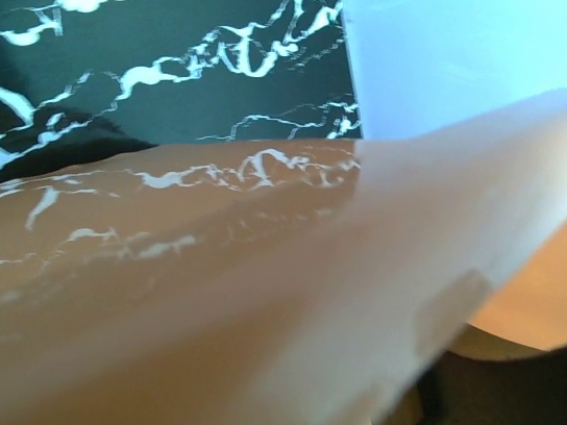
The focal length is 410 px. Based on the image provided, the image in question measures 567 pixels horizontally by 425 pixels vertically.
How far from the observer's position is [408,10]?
23.7 centimetres

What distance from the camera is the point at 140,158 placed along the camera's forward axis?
17.6 cm

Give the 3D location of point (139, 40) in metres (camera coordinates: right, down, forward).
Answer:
(-0.062, -0.074, 0.175)

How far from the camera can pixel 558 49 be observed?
0.616 ft

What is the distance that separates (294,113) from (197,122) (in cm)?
6.5

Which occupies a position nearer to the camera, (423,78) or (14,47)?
(14,47)

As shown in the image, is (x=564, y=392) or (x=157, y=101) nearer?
(x=564, y=392)

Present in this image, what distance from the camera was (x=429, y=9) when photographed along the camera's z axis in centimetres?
22.7

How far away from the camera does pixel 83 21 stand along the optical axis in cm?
15.9

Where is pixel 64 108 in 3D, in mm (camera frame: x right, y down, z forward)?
(-86, -40, 159)

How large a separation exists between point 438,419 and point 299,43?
0.216 metres

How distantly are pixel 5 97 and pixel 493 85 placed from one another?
227mm

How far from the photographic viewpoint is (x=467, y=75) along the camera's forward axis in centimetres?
22.6

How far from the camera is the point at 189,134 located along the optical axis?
198 mm

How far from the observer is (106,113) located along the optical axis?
0.170 meters

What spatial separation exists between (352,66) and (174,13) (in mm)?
127

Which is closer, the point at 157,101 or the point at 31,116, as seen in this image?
the point at 31,116

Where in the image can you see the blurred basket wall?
[217,305]
